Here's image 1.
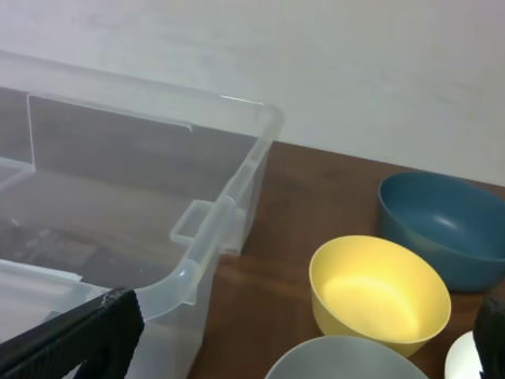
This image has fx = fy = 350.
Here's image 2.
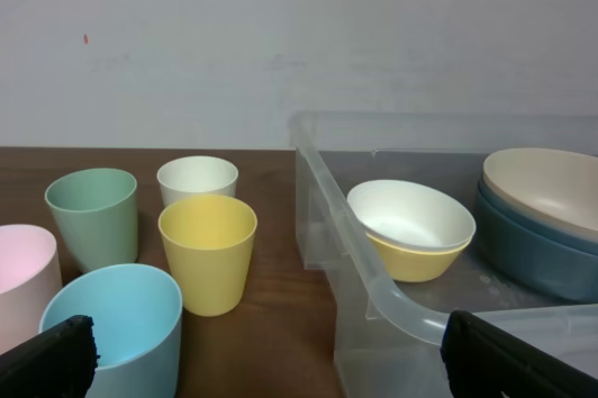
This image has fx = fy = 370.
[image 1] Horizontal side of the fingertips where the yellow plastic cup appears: right
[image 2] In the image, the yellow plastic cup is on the right.
